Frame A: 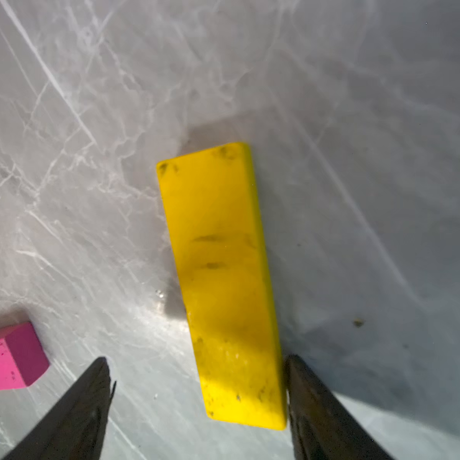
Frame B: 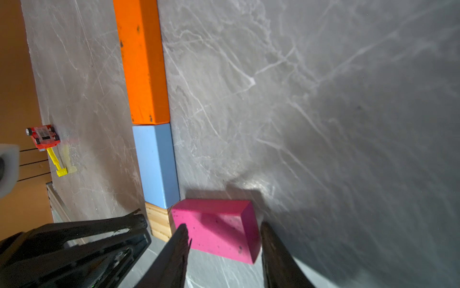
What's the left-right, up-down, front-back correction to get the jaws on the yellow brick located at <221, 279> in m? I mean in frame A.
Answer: Right 0.007 m, up 0.036 m, forward 0.005 m.
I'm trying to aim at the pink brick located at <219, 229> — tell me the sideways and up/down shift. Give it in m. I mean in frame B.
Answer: Left 0.004 m, up 0.000 m.
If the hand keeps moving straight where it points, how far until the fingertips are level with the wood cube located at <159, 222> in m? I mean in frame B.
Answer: 0.027 m.
